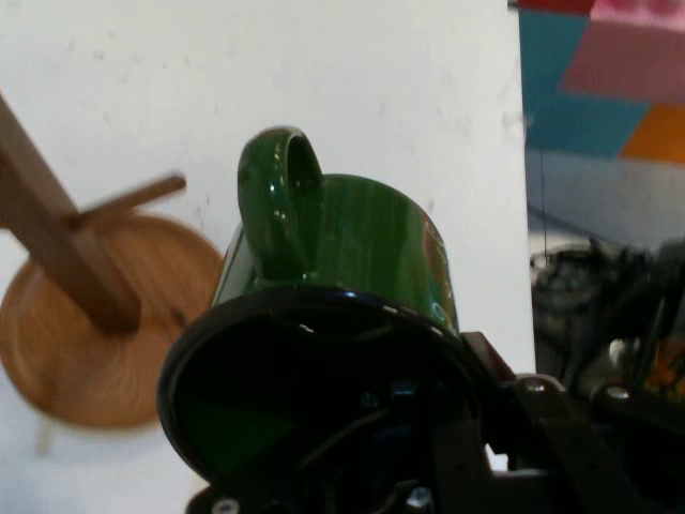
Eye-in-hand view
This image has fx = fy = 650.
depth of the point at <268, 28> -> 0.54 meters.
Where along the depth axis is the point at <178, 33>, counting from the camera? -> 0.54 meters.
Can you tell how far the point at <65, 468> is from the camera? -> 0.38 meters.
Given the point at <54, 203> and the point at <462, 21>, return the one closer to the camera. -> The point at <54, 203>.
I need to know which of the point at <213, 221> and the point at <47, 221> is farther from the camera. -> The point at <213, 221>.
